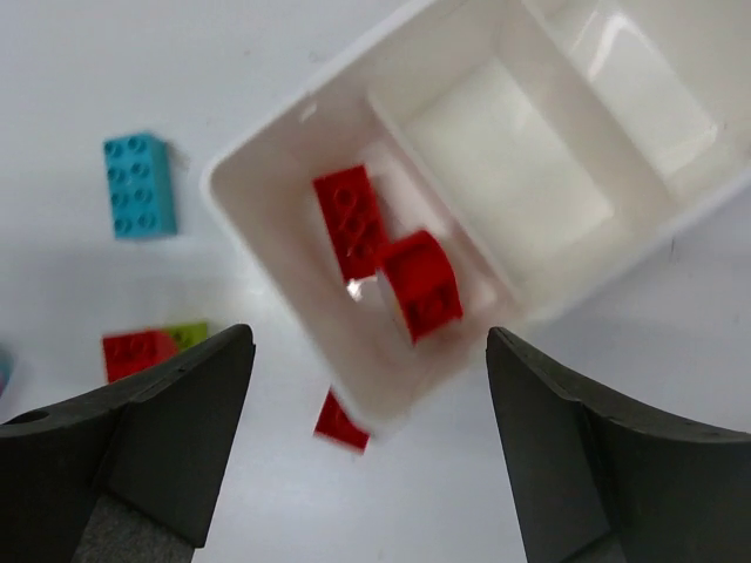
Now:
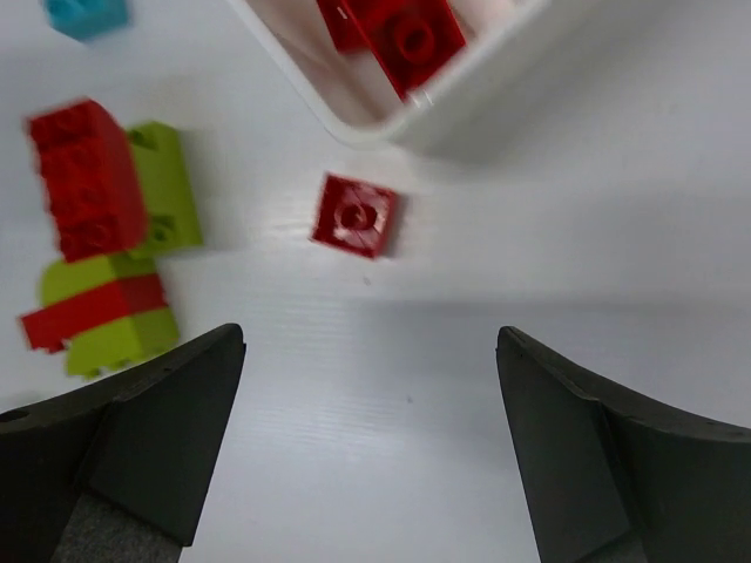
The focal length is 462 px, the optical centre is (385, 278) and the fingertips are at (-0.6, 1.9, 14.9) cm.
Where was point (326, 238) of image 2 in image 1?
[326, 429]
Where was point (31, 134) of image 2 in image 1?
[103, 348]
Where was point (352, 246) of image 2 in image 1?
[346, 437]
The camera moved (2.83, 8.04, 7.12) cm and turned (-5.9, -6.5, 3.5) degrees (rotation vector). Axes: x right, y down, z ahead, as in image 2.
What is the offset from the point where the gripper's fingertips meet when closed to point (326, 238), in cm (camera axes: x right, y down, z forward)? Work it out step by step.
In image 1: (326, 429)
Lens distortion: small
Without the rotation = (326, 429) rotated by (5.9, 6.5, -3.5) degrees = (387, 379)
Shift in y = 379 − 238 = 141 px
Pixels from centre = 379 − 278 = 101 px
Depth = (focal length × move down − pixels from centre × move ahead) / shift = (462 × 8.04 − 101 × 7.12) / 141 = (3714.48 − 719.12) / 141 = 2995.36 / 141 = 21.2 cm
Right of the camera = (x − centre x) × depth / focal length = (326 − 385) × 21.2 / 462 = -2.7 cm
Down from the camera = (y − centre y) × depth / focal length = (238 − 278) × 21.2 / 462 = -1.8 cm
Offset = (right, down, depth) − fingertips = (-2.7, -1.8, 21.2) − (-0.6, 1.9, 14.9) = (-2.1, -3.7, 6.3) cm
Between the fingers? no
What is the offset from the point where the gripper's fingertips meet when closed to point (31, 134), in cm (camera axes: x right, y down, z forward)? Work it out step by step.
In image 1: (103, 348)
Lens distortion: small
Without the rotation = (103, 348) rotated by (5.9, 6.5, -3.5) degrees = (176, 312)
Shift in y = 312 − 134 = 178 px
Pixels from centre = 312 − 278 = 34 px
Depth = (focal length × move down − pixels from centre × move ahead) / shift = (462 × 8.04 − 34 × 7.12) / 178 = (3714.48 − 242.08) / 178 = 3472.4 / 178 = 19.5 cm
Right of the camera ≈ -15.2 cm
Down from the camera ≈ -6.2 cm
Offset = (right, down, depth) − fingertips = (-15.2, -6.2, 19.5) − (-0.6, 1.9, 14.9) = (-14.6, -8.1, 4.6) cm
Between the fingers? no
